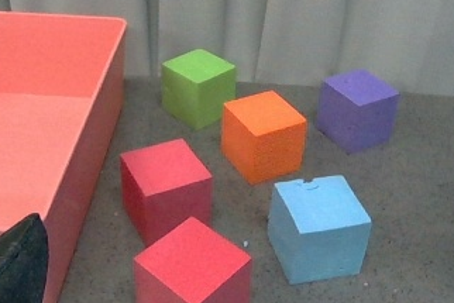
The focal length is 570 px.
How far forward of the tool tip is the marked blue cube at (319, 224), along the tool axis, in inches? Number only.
9.9
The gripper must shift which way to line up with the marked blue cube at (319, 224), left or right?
right
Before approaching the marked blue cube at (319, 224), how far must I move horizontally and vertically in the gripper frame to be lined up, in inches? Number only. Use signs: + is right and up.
[2.4, -8.0]
